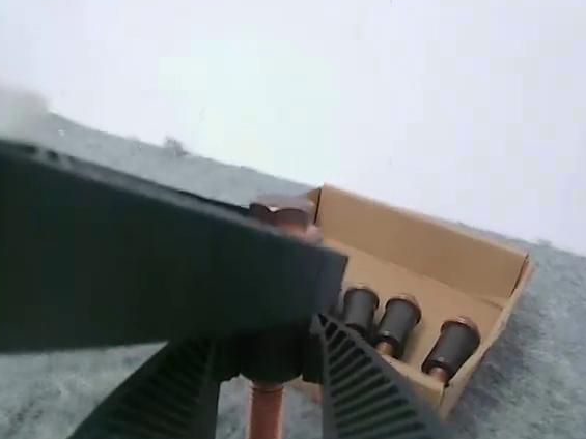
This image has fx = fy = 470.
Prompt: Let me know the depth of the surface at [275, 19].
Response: About 44.6 cm

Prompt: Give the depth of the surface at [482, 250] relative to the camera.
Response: About 29.9 cm

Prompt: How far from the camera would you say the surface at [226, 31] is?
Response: About 47.5 cm

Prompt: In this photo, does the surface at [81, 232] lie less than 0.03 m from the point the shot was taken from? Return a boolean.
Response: False

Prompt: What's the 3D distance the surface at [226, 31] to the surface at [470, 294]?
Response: About 34.4 cm

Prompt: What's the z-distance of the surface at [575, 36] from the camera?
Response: About 34.2 cm

